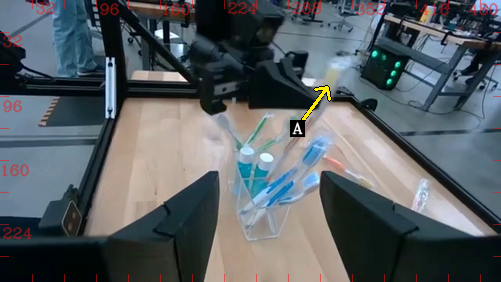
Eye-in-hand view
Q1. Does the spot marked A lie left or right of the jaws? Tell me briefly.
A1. Confirmed: right.

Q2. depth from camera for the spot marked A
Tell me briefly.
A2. Estimated at 27.9 cm.

